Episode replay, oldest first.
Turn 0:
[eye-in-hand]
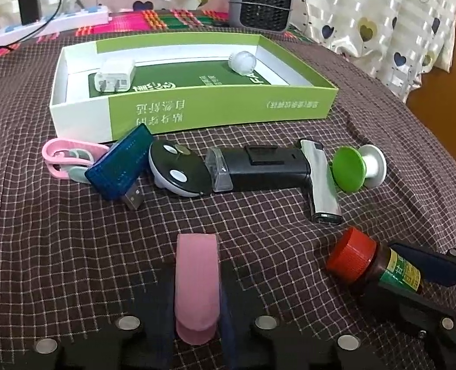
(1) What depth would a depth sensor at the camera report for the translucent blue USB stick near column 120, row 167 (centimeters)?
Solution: 13.5
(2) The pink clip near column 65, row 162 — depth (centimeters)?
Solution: 13.7
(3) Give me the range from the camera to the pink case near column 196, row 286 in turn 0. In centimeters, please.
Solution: 10.1
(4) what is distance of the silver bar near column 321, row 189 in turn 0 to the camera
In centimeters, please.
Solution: 17.4
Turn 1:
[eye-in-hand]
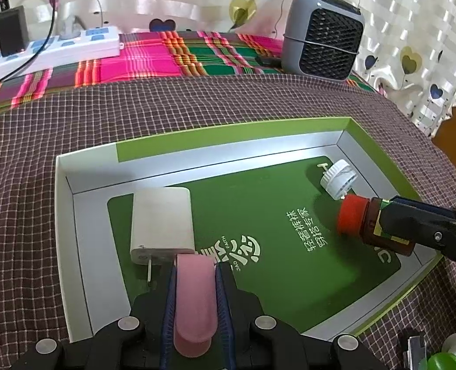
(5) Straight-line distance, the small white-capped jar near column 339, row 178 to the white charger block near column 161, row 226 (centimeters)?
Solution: 12.9
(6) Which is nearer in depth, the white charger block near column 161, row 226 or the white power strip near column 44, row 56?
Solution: white charger block
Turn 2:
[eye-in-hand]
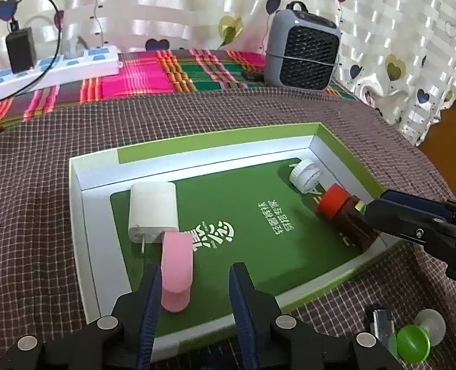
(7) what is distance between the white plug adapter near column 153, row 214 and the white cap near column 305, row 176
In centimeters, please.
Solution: 13.0
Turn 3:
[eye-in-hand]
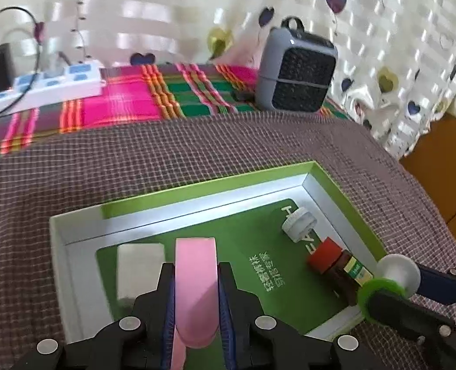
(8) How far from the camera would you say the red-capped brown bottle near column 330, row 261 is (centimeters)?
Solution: 19.1
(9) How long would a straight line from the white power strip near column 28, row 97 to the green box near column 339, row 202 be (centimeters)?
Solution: 39.6
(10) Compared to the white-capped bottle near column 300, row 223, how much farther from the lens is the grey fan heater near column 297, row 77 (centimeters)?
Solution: 12.8
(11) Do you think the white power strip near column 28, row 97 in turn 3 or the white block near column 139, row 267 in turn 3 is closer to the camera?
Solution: white block
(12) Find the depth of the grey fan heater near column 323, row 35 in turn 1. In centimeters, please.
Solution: 29.8
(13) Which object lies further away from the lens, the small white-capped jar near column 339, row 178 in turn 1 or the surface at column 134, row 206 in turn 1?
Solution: small white-capped jar near column 339, row 178 in turn 1
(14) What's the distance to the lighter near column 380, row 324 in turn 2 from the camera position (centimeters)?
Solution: 15.3
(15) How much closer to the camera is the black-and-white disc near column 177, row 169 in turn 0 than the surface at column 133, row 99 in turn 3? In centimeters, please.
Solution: 19.4
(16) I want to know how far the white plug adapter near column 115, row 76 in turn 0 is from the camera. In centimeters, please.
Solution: 20.9
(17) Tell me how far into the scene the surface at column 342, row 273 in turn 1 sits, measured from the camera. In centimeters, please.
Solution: 15.8
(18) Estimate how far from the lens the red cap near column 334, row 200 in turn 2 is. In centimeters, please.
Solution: 20.1
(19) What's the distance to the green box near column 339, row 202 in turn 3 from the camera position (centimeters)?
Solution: 24.1
